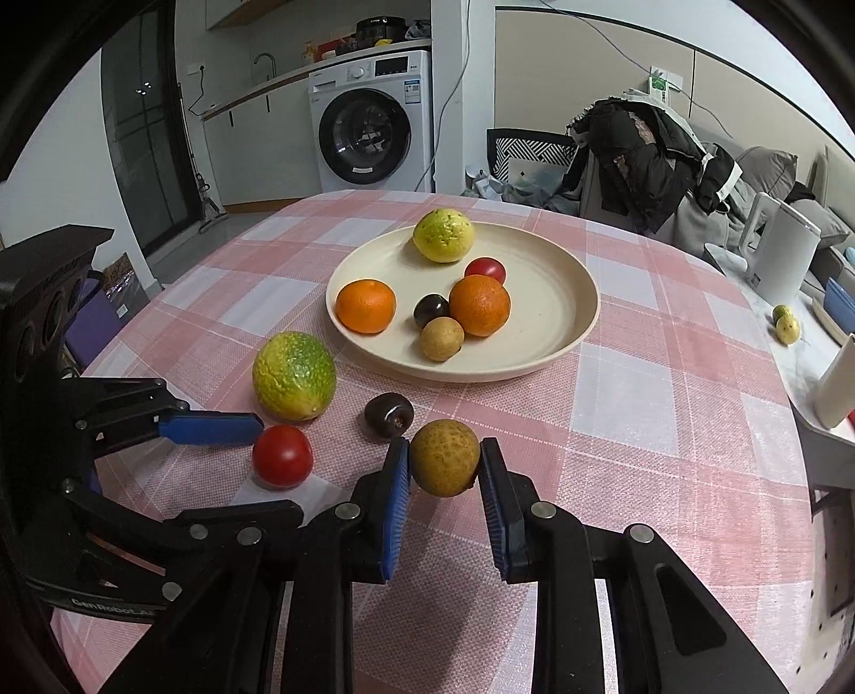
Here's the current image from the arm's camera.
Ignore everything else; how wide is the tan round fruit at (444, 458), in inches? Around 0.9 in, I'd say.
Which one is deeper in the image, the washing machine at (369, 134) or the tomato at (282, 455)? The washing machine lies farther out.
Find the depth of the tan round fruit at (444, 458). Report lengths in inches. About 4.2 in from the camera.
